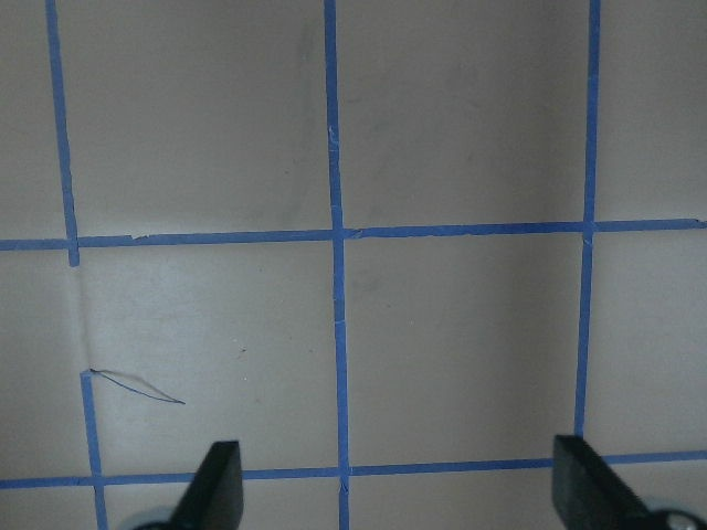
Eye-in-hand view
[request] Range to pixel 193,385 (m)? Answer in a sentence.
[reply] Pixel 193,385 has a depth from the camera of 0.501m.
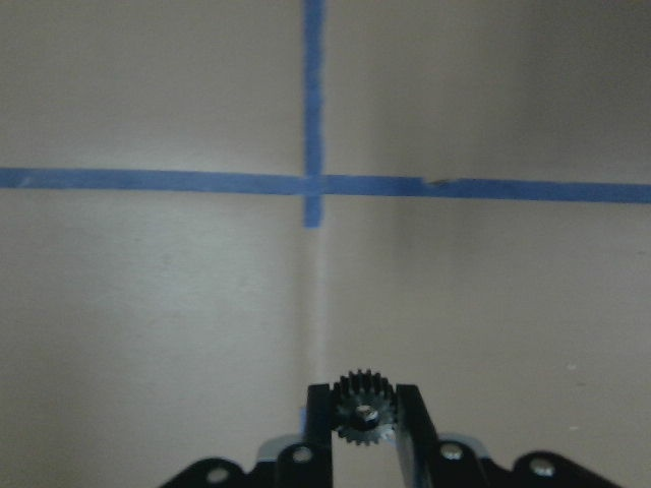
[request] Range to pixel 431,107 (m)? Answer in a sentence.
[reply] Pixel 431,107 has a depth from the camera of 0.228m.
